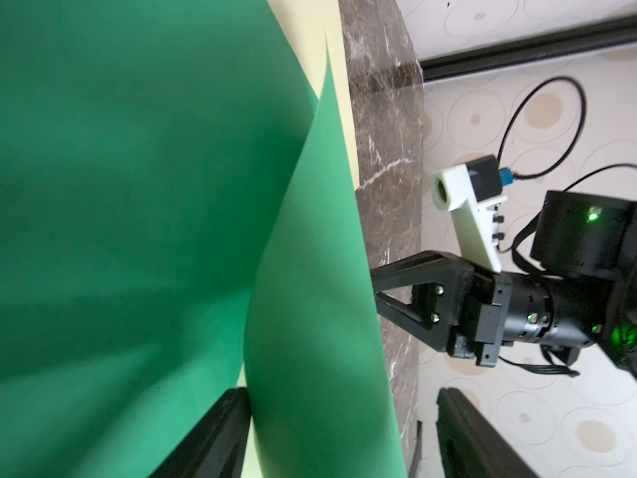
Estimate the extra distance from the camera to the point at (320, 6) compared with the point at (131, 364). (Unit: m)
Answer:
0.093 m.
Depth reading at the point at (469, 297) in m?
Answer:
0.200 m.
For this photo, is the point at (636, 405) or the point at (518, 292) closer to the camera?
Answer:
The point at (518, 292).
